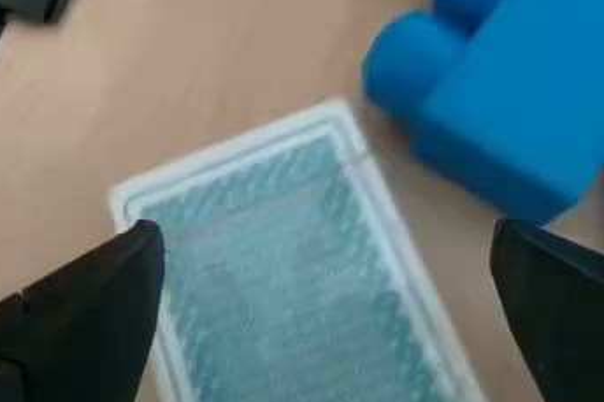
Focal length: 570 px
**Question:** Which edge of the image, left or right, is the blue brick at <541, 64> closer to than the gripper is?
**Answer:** Right

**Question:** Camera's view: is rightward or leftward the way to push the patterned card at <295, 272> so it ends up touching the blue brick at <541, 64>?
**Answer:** Rightward

